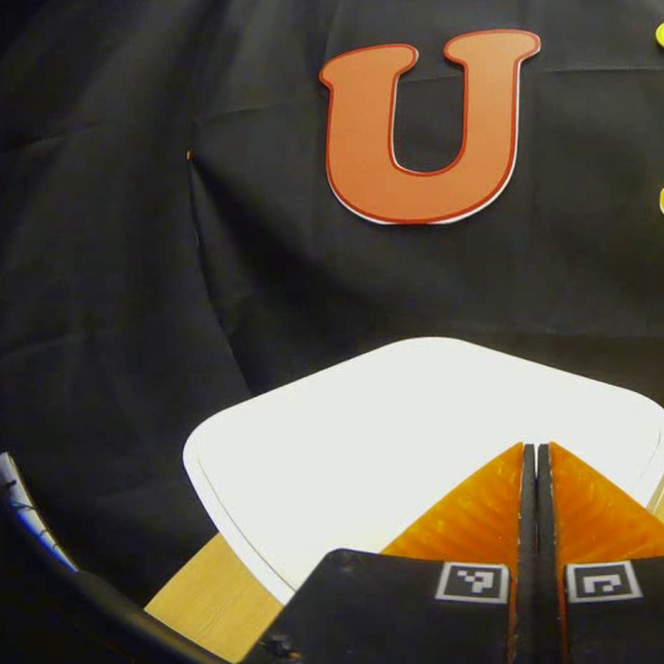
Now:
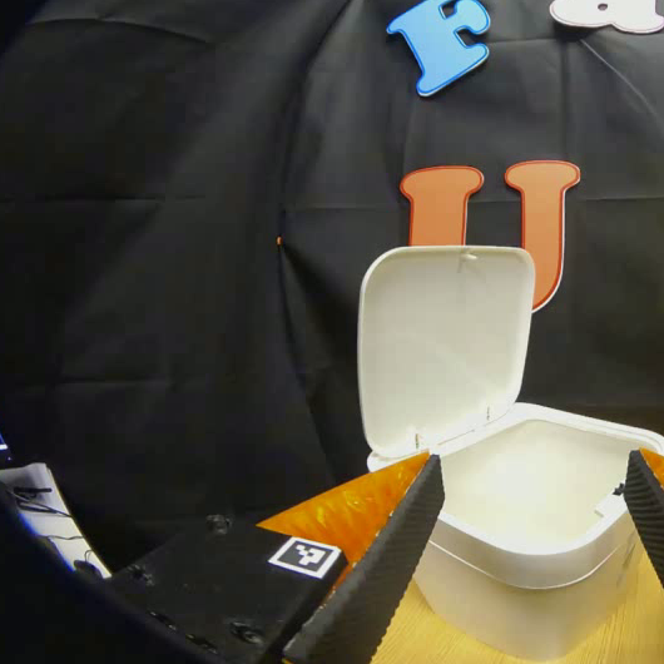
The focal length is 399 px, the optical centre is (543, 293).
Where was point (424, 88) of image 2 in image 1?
out of view
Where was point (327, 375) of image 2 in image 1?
[251, 308]
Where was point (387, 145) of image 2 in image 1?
[309, 37]
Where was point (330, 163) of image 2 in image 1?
[248, 64]
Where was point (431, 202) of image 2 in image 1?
[354, 86]
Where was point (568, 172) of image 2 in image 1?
[524, 41]
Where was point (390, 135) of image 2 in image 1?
[313, 27]
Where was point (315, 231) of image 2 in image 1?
[224, 137]
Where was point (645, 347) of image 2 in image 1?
[627, 259]
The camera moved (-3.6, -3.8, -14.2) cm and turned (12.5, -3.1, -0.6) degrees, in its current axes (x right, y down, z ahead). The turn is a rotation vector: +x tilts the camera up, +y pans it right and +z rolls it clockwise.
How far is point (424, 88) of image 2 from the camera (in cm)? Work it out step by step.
Same point in image 1: out of view, so can't triangulate
Depth ≈ 64.1 cm
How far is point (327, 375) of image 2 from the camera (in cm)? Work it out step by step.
Same point in image 1: (251, 308)
Lens distortion: too large to triangulate
Depth ≈ 68.9 cm
